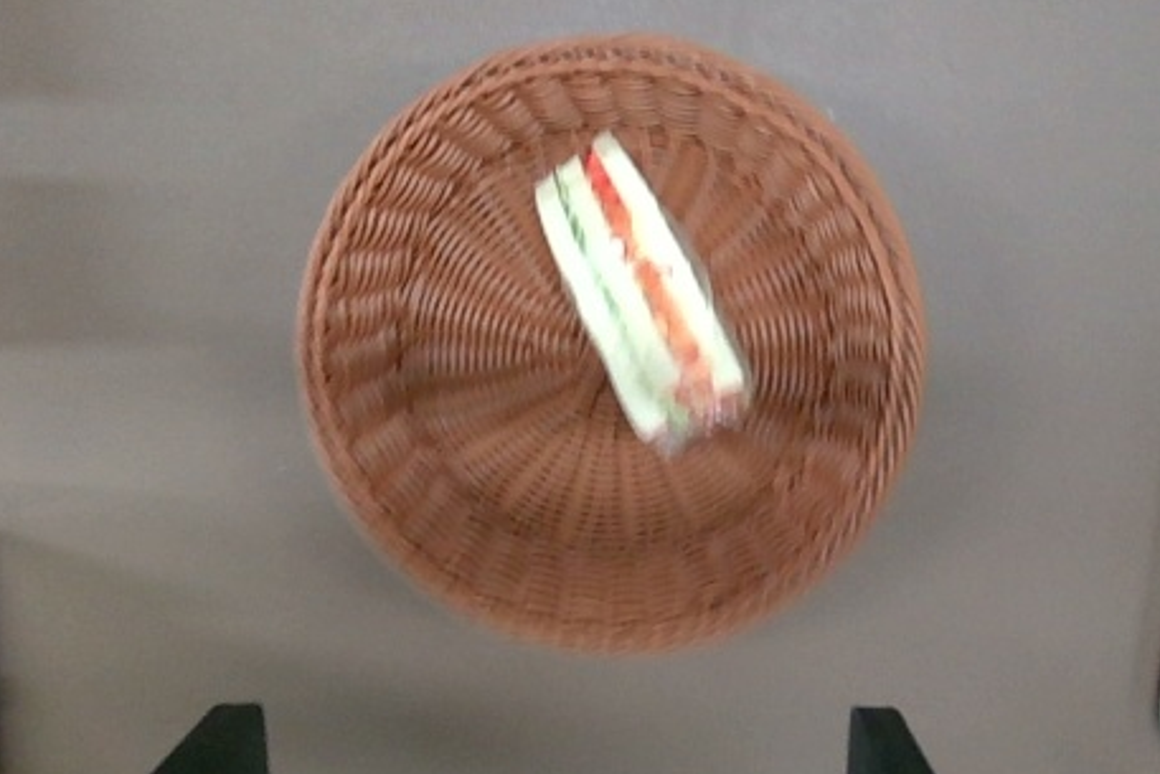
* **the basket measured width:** 29.0 centimeters.
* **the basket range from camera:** 50.6 centimeters.
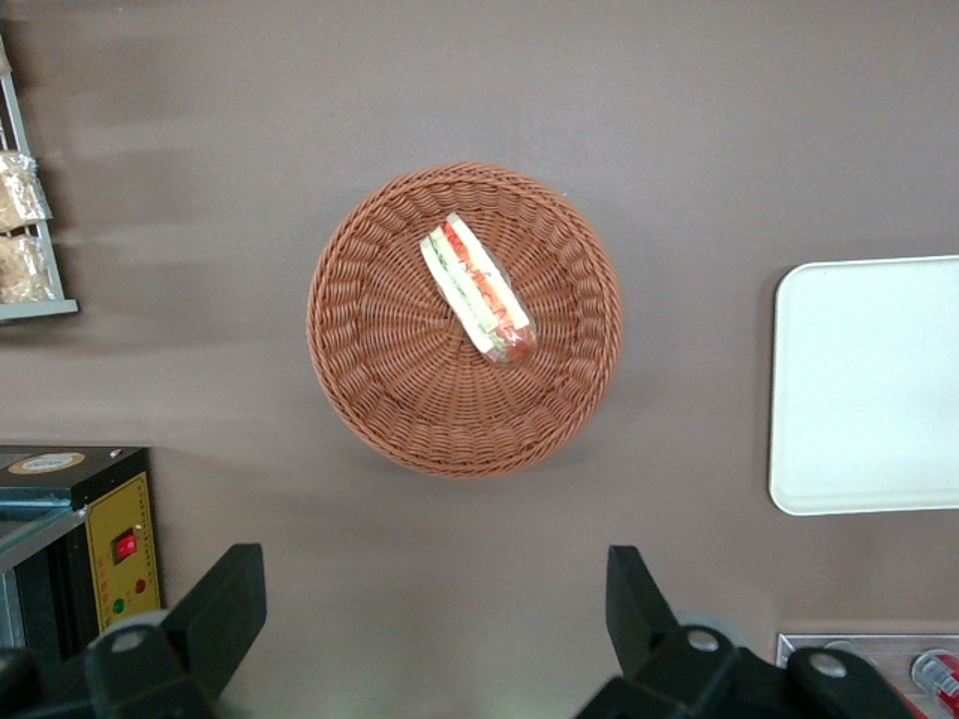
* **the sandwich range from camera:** 48.5 centimeters.
